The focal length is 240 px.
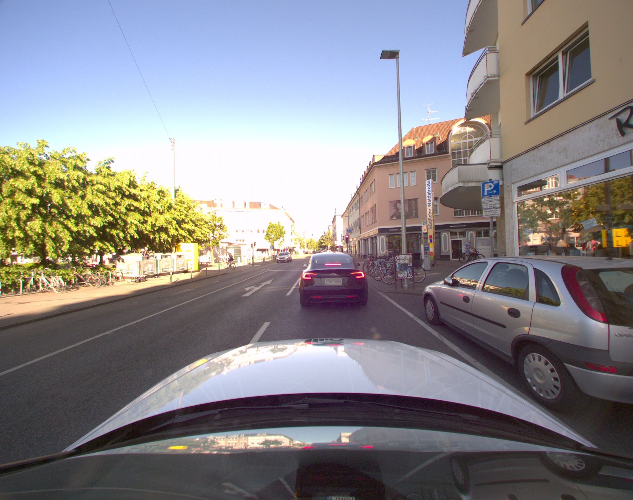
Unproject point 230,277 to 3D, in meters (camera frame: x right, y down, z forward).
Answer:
(-6.01, 1.88, 15.72)

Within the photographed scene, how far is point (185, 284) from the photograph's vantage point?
1316 centimetres

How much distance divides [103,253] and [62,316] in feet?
26.6

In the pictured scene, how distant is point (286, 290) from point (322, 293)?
3.58 m

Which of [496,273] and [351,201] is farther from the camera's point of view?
[351,201]

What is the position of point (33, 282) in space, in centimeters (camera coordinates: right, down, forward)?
(-1241, 145, 1021)

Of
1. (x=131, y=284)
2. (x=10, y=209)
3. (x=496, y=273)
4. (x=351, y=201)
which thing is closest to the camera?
(x=496, y=273)

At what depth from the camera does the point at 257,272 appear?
1797 cm

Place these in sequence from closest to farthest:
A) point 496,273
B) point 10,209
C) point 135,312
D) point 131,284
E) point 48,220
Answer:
point 496,273 < point 135,312 < point 10,209 < point 48,220 < point 131,284

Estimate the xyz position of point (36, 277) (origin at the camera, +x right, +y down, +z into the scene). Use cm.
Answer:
(-1241, 126, 1034)

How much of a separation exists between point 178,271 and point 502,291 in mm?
19912

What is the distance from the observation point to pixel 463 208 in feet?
46.2

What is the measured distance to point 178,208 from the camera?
18296mm

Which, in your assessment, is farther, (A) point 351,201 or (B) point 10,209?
(A) point 351,201

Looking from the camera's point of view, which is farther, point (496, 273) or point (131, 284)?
point (131, 284)

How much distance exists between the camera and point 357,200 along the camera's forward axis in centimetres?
4221

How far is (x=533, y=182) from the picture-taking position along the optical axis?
8334 mm

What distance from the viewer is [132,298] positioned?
9.33 metres

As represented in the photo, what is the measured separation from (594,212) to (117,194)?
81.7ft

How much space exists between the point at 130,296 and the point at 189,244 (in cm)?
1080

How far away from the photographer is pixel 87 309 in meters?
7.57

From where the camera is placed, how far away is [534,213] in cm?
823

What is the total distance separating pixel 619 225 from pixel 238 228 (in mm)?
82310
